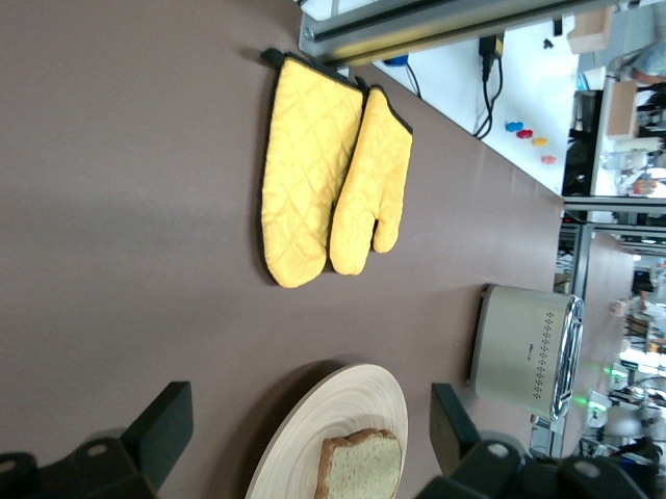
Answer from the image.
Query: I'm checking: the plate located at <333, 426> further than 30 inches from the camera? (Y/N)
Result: N
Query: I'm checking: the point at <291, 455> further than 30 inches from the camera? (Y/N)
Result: N
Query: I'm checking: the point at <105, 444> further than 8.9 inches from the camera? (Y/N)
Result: N
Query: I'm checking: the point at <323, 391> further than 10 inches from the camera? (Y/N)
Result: Y
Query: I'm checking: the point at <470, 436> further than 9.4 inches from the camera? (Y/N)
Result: N
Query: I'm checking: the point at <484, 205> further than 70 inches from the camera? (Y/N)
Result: N
